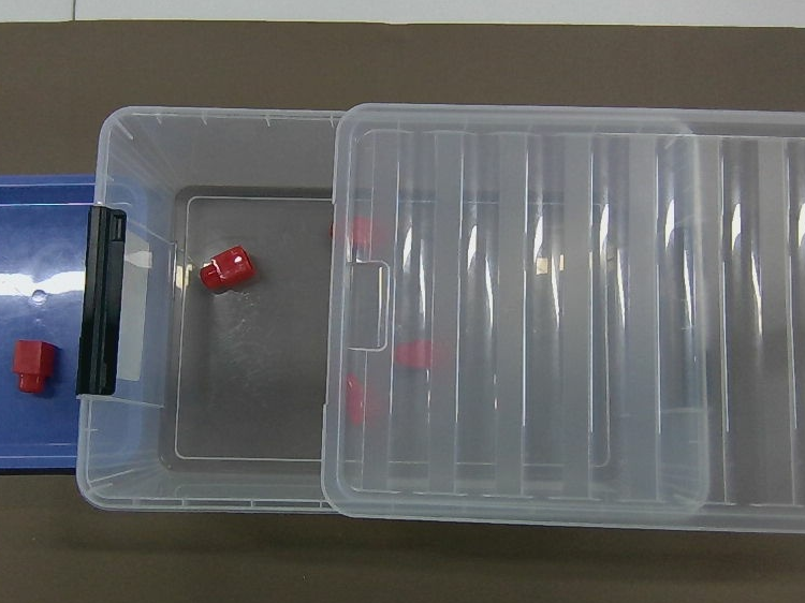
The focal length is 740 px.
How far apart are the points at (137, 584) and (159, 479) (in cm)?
11.8
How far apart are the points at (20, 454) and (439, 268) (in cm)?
51.2
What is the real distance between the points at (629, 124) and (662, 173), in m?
0.06
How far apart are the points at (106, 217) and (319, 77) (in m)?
0.34
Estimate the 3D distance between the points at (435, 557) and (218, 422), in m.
0.29
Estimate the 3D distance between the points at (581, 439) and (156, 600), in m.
0.50
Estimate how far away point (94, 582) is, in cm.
81.9
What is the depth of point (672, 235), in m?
0.70
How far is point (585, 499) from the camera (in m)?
0.66
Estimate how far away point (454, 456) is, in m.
0.67
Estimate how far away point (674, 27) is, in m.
0.90
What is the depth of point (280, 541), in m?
0.83
